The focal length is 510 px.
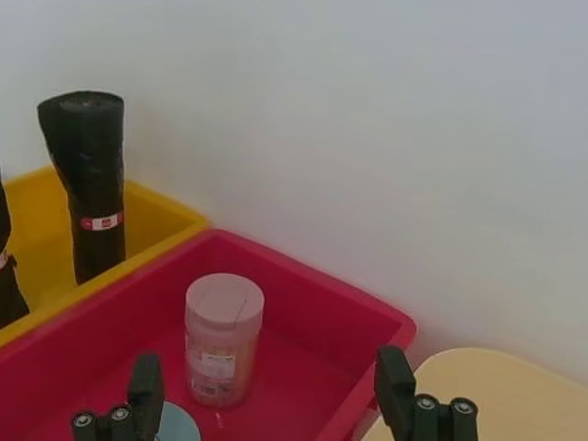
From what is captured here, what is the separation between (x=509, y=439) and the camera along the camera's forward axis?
318mm

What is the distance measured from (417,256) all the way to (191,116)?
20.1cm

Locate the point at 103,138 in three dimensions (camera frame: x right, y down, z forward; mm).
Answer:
(-129, -56, 338)

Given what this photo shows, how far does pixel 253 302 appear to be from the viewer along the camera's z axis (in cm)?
30.9

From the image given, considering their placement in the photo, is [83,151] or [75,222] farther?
[75,222]

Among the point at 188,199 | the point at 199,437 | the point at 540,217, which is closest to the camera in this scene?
the point at 199,437

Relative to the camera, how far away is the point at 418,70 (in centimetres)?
30.2

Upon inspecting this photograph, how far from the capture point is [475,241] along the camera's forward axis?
1.054 ft

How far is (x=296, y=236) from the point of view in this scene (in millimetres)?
387

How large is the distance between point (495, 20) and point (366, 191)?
0.122 metres

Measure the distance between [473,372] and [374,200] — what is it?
4.86 inches

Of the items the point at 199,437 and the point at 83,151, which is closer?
the point at 199,437

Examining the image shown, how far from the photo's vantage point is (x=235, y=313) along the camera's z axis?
0.299m

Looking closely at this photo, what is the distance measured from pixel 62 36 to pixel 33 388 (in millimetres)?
311

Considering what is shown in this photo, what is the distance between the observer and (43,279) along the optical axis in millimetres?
420

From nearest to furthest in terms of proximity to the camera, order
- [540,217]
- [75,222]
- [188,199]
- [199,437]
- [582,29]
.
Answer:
[199,437] < [582,29] < [540,217] < [75,222] < [188,199]

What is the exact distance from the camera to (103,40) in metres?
0.419

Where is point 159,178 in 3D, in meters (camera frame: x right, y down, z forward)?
(-0.118, -0.037, 0.441)

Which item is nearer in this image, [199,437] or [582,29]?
[199,437]

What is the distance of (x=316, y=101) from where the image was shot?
0.342 meters

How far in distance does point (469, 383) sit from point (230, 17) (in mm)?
284

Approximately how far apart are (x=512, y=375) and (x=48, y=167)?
407 mm

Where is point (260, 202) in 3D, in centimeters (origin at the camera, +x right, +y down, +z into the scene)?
(-2.6, -1.3, 39.5)
